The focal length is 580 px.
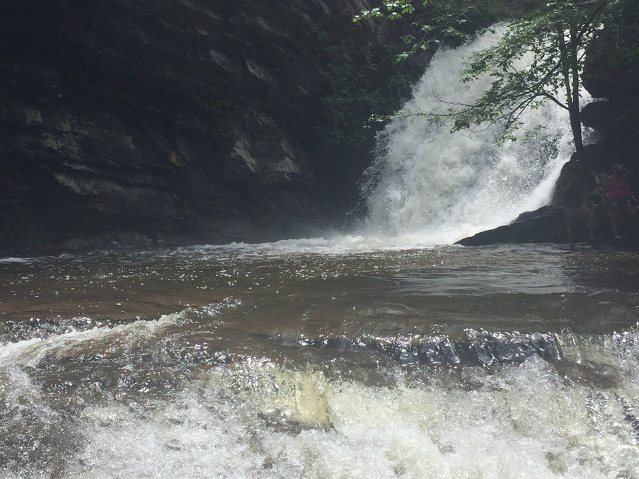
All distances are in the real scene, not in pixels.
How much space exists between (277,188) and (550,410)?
11830 millimetres

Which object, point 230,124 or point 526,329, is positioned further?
point 230,124

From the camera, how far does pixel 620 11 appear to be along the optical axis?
8574 millimetres

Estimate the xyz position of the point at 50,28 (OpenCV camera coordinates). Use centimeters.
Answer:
(-563, -441, 1195)

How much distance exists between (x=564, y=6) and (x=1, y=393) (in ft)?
28.3

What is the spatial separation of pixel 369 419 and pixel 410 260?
538 cm

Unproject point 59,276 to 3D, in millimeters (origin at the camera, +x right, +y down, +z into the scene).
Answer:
(-3622, 520, 8015)

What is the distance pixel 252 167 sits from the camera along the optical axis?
1453 cm

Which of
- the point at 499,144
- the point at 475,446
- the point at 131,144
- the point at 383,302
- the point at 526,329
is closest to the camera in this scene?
the point at 475,446

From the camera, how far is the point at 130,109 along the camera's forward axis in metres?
13.5

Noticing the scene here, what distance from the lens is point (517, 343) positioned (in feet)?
14.7

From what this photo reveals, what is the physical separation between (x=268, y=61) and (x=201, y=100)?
198 centimetres

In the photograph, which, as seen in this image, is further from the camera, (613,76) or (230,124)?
(230,124)

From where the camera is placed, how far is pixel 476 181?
14321 millimetres

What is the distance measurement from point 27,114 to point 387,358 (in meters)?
10.7

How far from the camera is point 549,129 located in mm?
14113

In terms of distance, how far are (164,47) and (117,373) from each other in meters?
10.0

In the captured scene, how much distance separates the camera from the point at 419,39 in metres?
17.8

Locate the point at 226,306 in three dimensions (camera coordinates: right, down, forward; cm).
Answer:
(-95, 68, 588)

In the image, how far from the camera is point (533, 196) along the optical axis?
43.5 feet

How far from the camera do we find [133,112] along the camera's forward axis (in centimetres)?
1357

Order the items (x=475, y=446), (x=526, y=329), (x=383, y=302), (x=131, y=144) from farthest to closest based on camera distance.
1. (x=131, y=144)
2. (x=383, y=302)
3. (x=526, y=329)
4. (x=475, y=446)

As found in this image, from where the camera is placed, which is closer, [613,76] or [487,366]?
[487,366]
